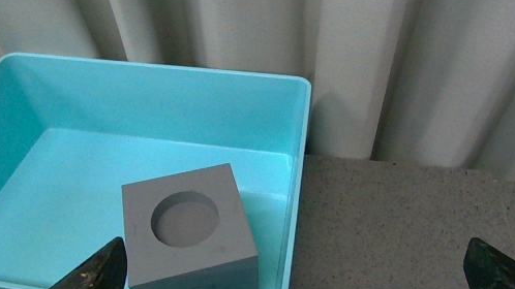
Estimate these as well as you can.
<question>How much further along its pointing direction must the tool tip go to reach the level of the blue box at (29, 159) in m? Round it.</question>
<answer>Close to 0.32 m.</answer>
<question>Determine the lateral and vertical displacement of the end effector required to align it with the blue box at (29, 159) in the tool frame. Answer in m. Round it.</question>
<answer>Shift 0.26 m left and 0.16 m down.</answer>
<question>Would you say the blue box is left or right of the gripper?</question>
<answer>Left, judging by the image.</answer>
